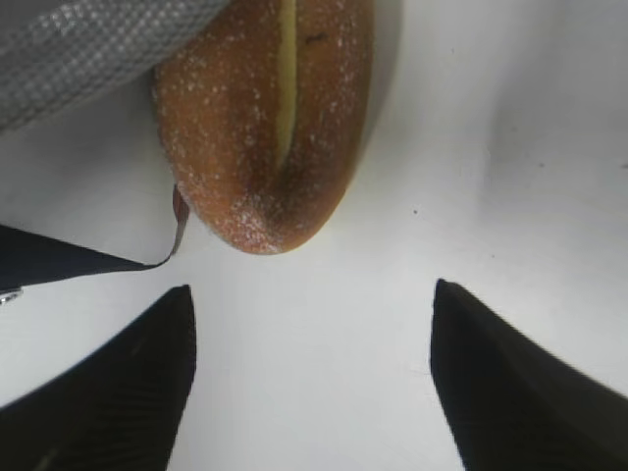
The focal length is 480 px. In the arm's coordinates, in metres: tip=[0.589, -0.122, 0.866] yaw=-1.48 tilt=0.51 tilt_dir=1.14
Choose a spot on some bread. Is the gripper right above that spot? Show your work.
Bread: pixel (266, 118)
Where the gripper would land: (389, 253)
Error right in the picture ≈ -0.020 m
Error up in the picture ≈ 0.050 m
Picture right, in the arm's axes = (cos(yaw), sin(yaw)) = (cos(-1.48), sin(-1.48)) = (0.091, -0.996)
Picture up, in the arm's axes = (-sin(yaw), cos(yaw)) = (0.996, 0.091)
Move = error right × picture right + error up × picture up = -0.020 × (0.091, -0.996) + 0.050 × (0.996, 0.091) = (0.048, 0.024) m
Goal = tip + move = (0.589, -0.122) + (0.048, 0.024) = (0.637, -0.098) m
Distance to move = √(0.048² + 0.024²) = 0.054 m
Lined up (within 0.02 m)? 0.054 ≥ 0.02, so no
